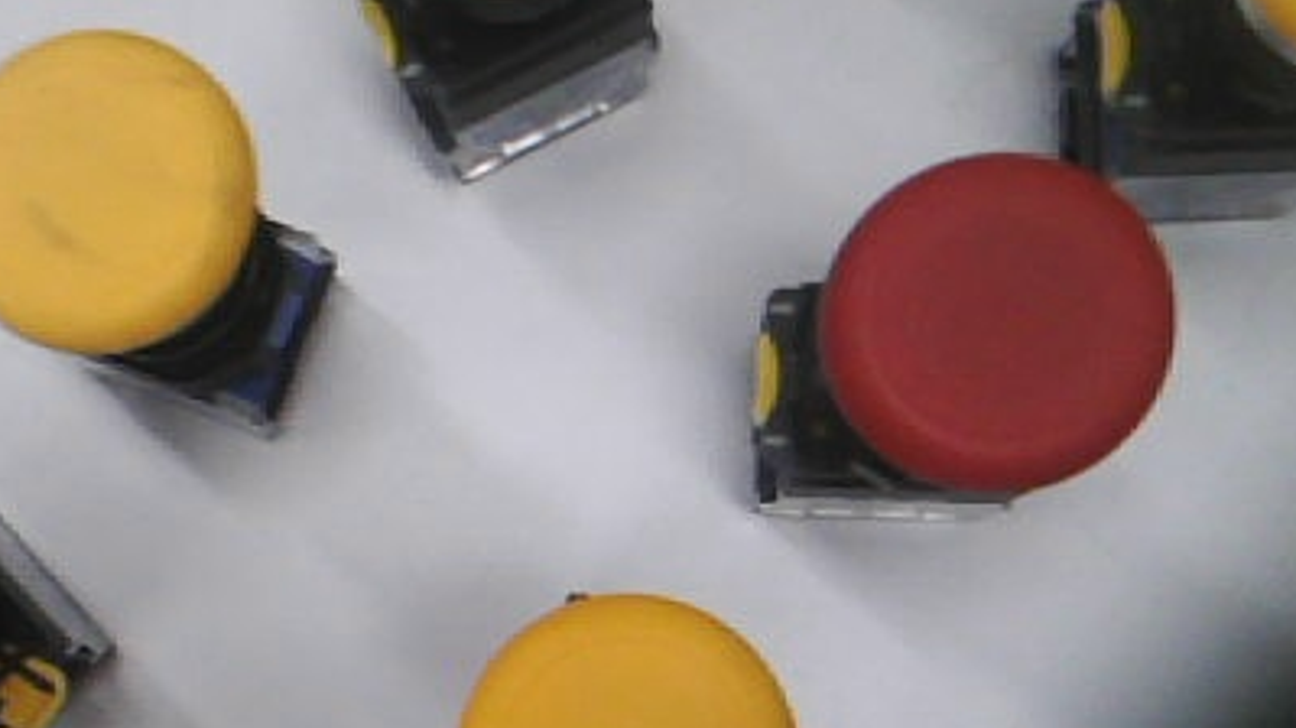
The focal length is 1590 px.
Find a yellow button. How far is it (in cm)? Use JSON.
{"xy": [99, 186], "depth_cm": 18.4}
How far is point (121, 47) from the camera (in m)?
0.186
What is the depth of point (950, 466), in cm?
17.6
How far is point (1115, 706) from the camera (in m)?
0.243
